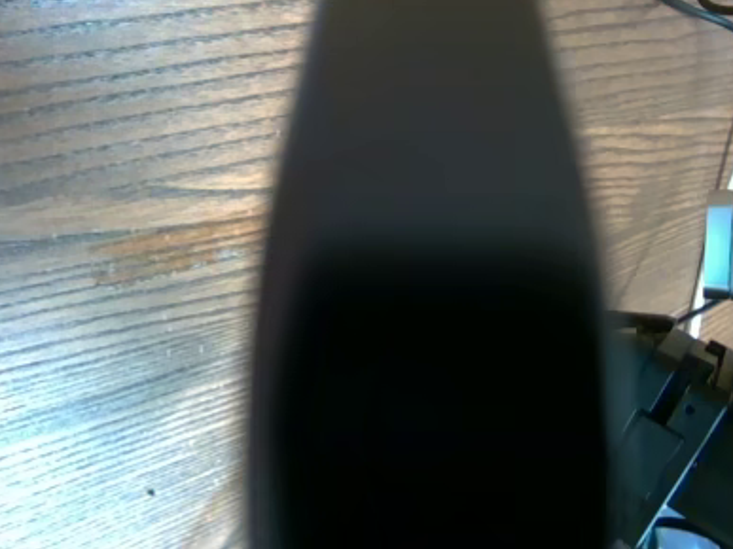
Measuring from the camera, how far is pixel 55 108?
0.185 metres

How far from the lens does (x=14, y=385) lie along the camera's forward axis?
0.205 metres

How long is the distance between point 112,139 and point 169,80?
0.026 meters

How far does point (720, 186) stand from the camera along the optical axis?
46.6cm

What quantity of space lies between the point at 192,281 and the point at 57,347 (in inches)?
1.94

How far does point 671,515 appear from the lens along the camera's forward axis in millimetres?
221

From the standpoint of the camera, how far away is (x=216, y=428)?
0.260m

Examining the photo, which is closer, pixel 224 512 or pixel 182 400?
pixel 182 400

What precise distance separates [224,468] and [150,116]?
0.499 ft

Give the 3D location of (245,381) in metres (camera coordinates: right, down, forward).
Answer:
(-0.051, 0.045, 0.260)

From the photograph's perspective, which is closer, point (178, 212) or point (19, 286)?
point (19, 286)

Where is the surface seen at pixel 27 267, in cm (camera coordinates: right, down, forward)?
(-10.5, -0.2, 19.5)

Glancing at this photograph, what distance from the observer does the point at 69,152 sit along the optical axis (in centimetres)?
19.1

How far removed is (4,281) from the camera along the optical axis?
19.3cm

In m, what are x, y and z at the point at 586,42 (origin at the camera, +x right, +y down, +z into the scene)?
(0.113, -0.120, 0.314)

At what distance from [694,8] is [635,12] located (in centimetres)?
5.6

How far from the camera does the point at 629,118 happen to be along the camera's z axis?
36.1cm

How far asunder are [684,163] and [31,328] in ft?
1.332

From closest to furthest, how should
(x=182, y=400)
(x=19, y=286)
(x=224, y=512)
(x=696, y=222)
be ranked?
(x=19, y=286), (x=182, y=400), (x=224, y=512), (x=696, y=222)

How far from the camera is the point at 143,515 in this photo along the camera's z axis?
25.3 cm

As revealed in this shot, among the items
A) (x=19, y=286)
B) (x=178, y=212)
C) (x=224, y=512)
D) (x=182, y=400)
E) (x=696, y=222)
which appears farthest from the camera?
(x=696, y=222)

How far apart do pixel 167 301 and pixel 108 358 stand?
0.028 m

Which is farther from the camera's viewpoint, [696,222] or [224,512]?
[696,222]
